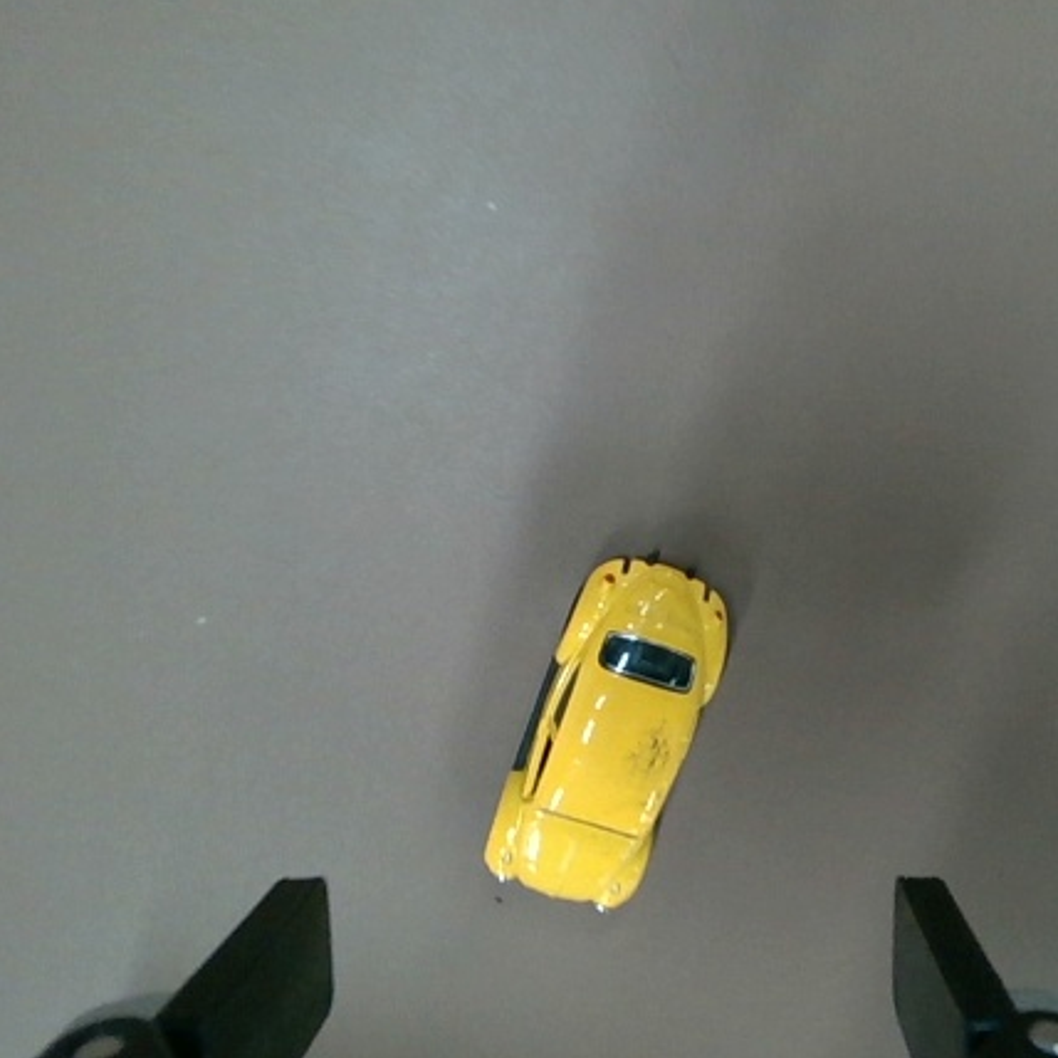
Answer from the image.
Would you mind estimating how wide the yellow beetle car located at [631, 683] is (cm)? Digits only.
4.3
